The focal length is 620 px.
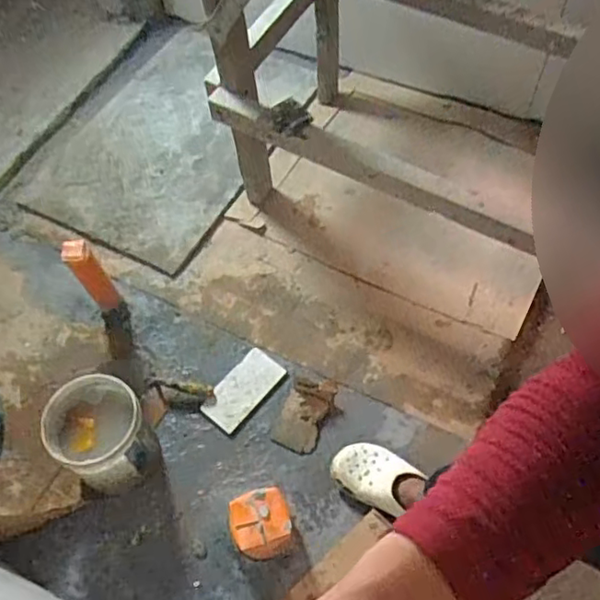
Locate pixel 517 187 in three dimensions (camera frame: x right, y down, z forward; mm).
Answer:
(499, -259, 1425)

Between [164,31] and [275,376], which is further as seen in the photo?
[164,31]

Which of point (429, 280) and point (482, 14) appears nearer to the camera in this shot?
point (482, 14)

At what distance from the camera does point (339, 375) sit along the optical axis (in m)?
1.395

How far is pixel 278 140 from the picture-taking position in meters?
1.307

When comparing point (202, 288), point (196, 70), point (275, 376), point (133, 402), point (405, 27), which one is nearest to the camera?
point (133, 402)

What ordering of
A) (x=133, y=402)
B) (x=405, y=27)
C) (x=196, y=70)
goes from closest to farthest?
(x=133, y=402) → (x=405, y=27) → (x=196, y=70)

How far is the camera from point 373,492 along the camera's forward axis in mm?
1184

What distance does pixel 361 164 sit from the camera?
120.1cm

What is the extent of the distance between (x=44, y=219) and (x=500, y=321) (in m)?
1.223

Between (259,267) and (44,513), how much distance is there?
0.730m

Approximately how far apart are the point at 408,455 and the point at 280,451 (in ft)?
0.878

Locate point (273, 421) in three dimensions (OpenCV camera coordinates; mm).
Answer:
(-57, 262, 1343)

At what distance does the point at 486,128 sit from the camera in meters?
1.563

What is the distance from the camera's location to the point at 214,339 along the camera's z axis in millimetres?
1477

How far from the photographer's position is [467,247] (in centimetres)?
157.5

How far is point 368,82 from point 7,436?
138.2 cm

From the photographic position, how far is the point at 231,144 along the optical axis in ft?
5.970

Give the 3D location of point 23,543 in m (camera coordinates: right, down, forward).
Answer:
(-0.538, 0.474, 1.209)

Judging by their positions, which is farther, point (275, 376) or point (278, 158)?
point (278, 158)

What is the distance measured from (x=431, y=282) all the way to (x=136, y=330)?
72.1 cm

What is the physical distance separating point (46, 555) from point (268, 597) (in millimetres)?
443

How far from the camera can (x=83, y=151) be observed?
5.863 ft
